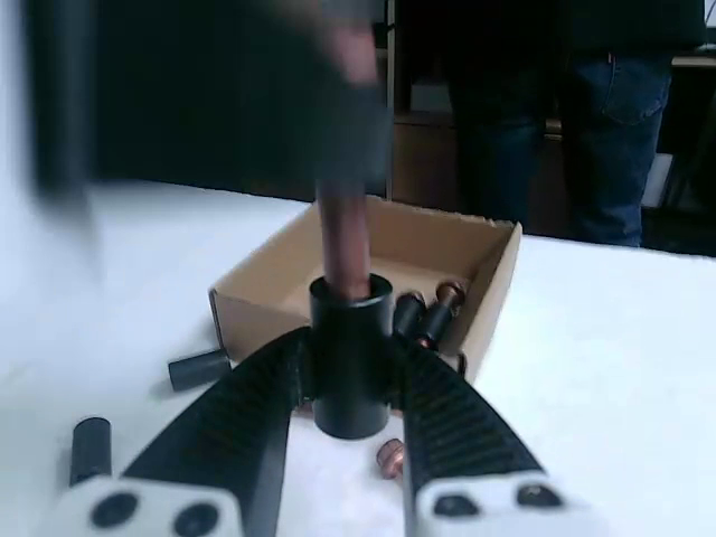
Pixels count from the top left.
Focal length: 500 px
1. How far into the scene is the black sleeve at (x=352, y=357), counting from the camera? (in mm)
123mm
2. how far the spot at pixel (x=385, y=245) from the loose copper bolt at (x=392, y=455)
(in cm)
20.1cm
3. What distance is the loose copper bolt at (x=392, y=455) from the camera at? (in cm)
24.0cm
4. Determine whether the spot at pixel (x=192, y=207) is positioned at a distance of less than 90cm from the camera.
yes
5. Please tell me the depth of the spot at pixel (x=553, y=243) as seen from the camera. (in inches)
17.2in
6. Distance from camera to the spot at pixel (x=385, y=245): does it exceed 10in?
yes
